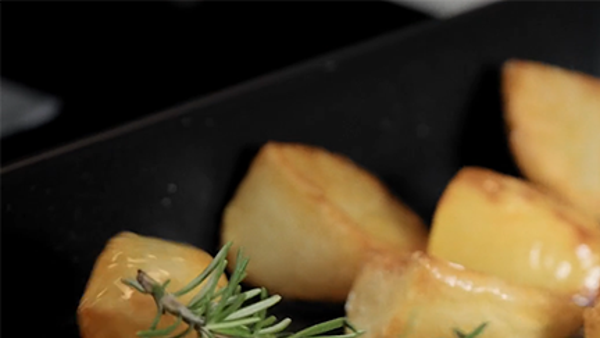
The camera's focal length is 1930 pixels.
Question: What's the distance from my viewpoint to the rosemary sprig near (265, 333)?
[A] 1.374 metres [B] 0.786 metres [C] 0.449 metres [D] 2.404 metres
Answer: [C]

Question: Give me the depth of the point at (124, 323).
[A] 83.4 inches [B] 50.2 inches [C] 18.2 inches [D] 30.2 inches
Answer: [C]

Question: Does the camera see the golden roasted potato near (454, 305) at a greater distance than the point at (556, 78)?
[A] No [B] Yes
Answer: [A]

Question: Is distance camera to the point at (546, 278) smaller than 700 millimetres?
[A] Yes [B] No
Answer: [A]

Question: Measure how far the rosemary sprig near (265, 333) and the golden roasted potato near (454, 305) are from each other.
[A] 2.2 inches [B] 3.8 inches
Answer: [A]

